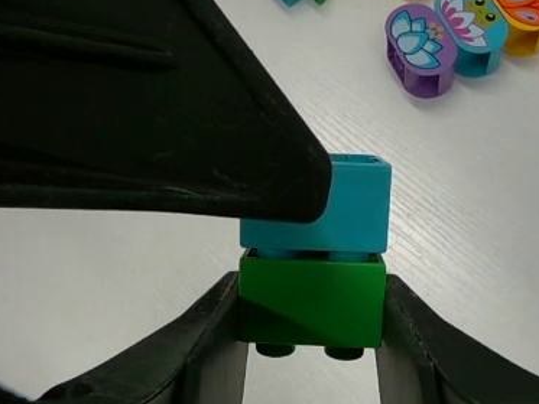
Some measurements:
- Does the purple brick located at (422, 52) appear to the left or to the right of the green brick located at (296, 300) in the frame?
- right
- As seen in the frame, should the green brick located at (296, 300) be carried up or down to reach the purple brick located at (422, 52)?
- up
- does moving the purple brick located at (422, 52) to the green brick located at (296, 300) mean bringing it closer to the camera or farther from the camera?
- closer
